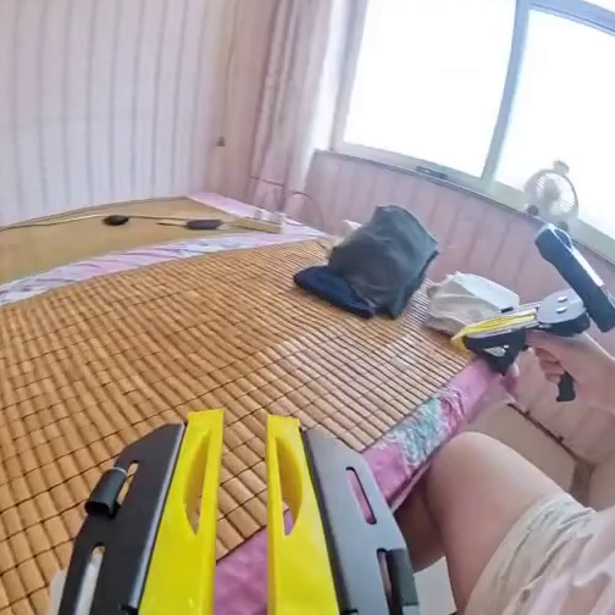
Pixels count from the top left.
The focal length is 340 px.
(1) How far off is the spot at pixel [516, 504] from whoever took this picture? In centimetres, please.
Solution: 40.0 centimetres
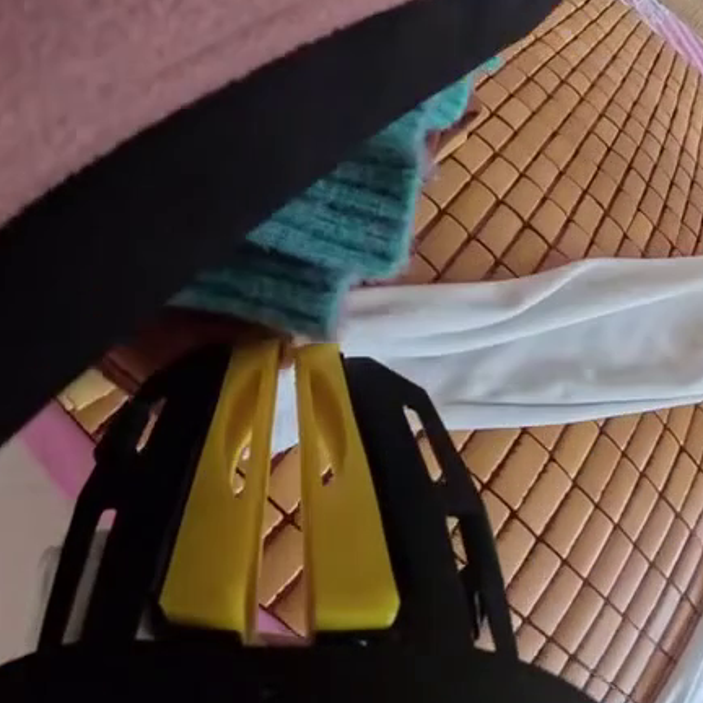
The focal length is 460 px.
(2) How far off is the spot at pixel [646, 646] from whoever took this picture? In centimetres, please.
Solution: 28.0 centimetres
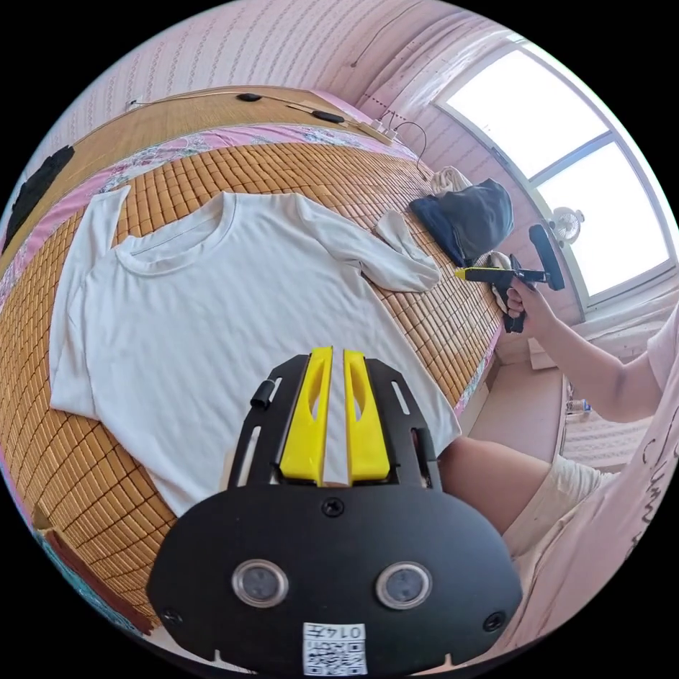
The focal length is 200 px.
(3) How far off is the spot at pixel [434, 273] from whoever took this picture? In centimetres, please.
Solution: 47.8 centimetres
